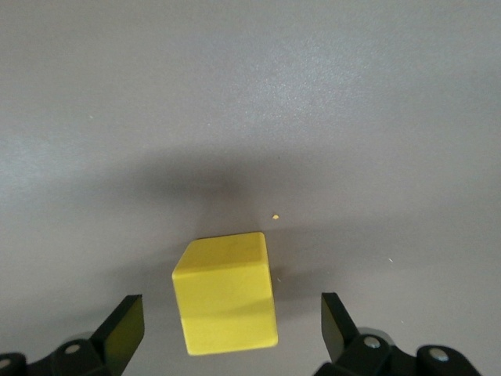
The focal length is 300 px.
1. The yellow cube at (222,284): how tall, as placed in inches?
It's 2 inches tall.
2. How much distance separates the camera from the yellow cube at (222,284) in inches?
Around 6 inches.
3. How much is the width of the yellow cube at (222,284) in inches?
Close to 2 inches.
